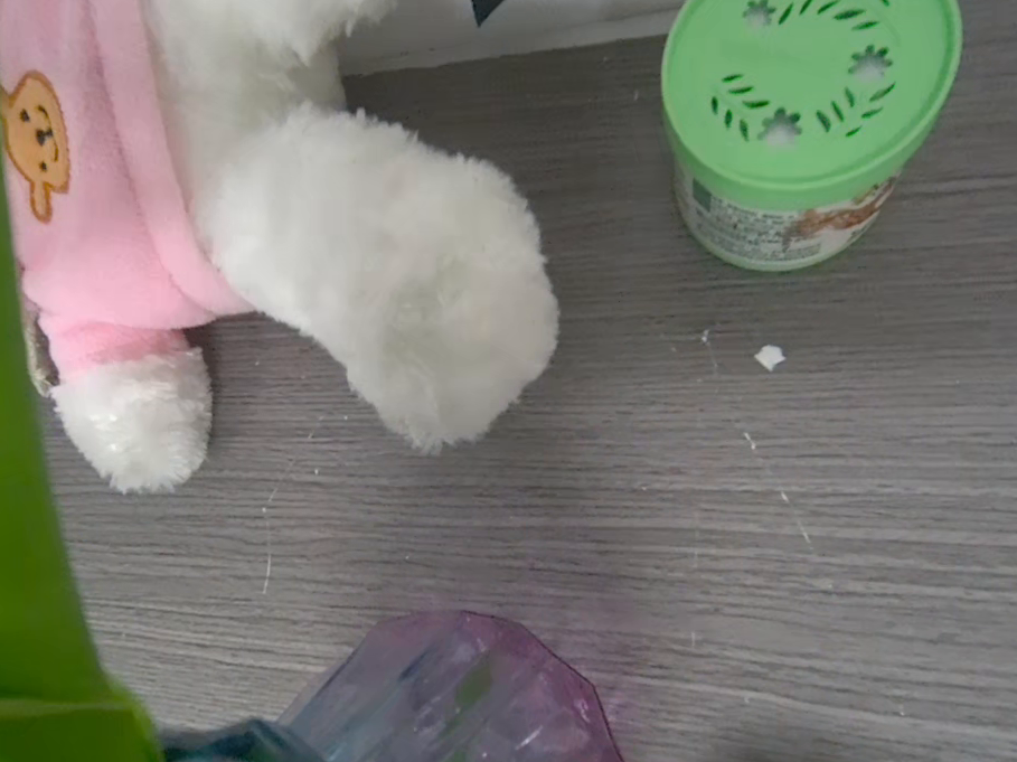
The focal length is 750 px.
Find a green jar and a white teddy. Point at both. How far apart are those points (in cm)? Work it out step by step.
Green jar: pixel (815, 40), depth ≈ 18.6 cm
White teddy: pixel (278, 204), depth ≈ 20.5 cm
Gap in the image plane ≈ 14.2 cm
Depth gap = 20.5 − 18.6 = 1.9 cm
Straight-line distance = √(gap in the image plane² + depth gap²) = √(14.2² + 1.9²) = 14.3 cm
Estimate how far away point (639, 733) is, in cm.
22.4
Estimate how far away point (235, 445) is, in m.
0.288
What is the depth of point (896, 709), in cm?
20.4
